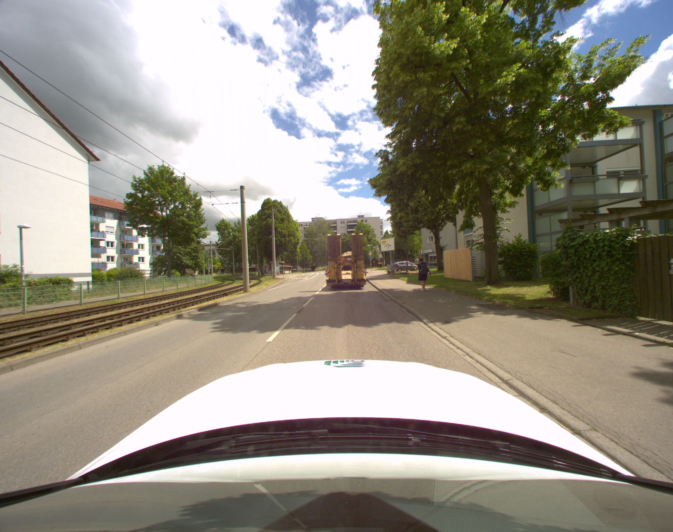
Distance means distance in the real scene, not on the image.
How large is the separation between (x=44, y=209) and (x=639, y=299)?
31706 millimetres

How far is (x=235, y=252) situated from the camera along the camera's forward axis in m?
64.3

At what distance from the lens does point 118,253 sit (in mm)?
48280

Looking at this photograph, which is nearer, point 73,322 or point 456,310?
point 456,310

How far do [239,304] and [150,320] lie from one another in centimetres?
317

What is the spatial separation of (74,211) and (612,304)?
106ft

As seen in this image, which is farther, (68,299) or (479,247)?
(68,299)

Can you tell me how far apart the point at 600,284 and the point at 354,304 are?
6.89 m

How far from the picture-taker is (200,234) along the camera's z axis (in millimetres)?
35079

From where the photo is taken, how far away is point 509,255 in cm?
1312

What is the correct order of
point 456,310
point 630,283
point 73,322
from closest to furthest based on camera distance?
point 630,283 < point 456,310 < point 73,322

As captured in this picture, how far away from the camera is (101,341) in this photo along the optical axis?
5379 millimetres

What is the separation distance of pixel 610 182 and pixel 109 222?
66.3m

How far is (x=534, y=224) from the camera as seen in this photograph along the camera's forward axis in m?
14.8

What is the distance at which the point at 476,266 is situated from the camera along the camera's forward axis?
51.8ft

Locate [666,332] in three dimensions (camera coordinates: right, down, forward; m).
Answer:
(5.63, 1.16, 4.36)

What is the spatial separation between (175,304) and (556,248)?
51.4ft

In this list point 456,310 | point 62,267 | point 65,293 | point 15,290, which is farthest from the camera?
point 62,267

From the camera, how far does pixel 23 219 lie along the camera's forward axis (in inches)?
690

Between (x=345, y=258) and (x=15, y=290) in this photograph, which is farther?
(x=345, y=258)

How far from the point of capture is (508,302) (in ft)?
25.6

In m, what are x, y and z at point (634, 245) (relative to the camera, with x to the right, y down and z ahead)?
(6.17, -0.40, 5.30)

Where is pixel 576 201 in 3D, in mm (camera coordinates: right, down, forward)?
(12275, -3223, 13160)
